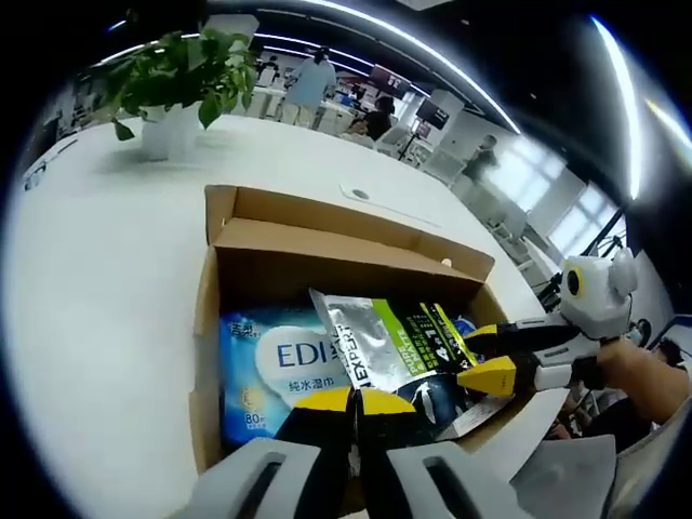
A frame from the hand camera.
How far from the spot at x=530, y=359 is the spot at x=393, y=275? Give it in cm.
13.7cm
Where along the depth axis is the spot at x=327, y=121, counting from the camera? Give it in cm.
234.2cm
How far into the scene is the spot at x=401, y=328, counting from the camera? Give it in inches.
6.8in
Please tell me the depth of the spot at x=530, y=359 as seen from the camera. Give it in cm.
12.8cm
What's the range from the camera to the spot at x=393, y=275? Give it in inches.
7.7in
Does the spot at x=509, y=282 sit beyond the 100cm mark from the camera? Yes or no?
No
